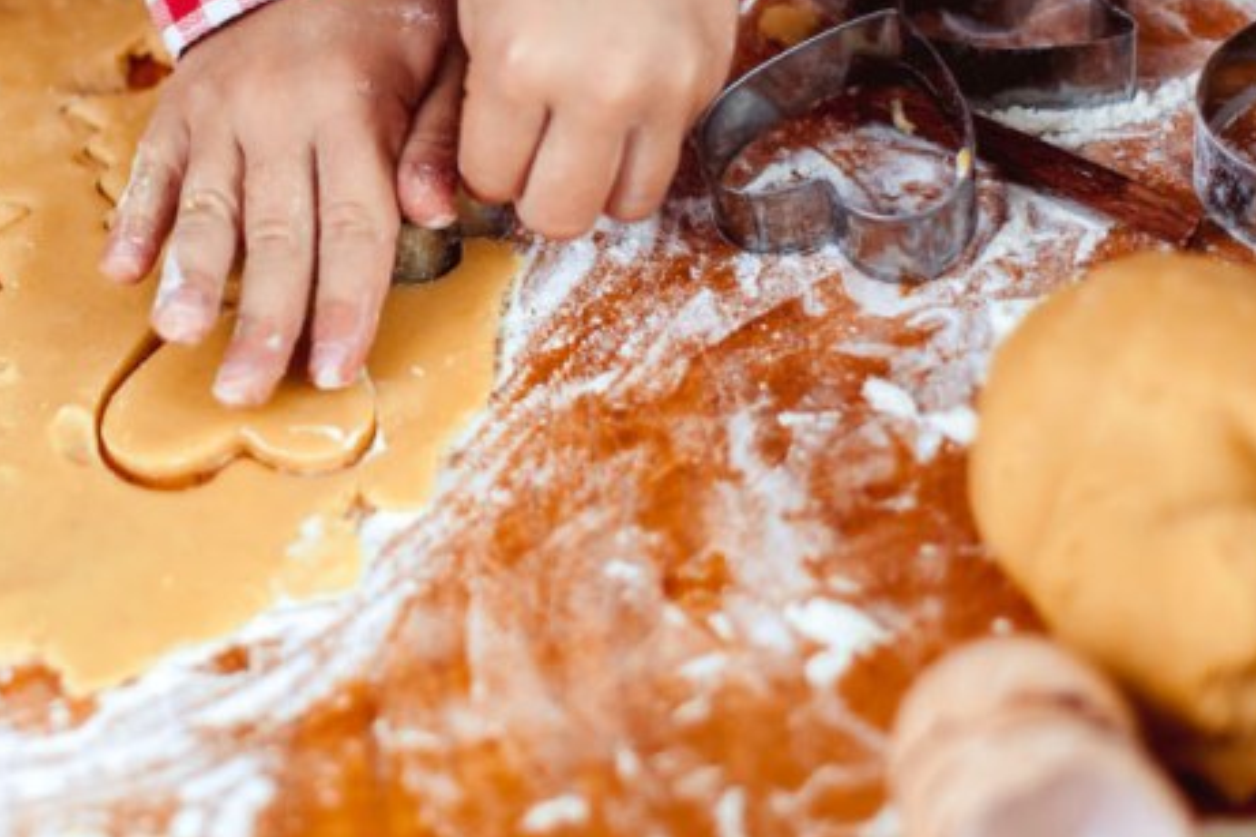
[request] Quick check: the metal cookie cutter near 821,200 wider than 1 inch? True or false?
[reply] true
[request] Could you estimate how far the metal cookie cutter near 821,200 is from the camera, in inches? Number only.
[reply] 27.8
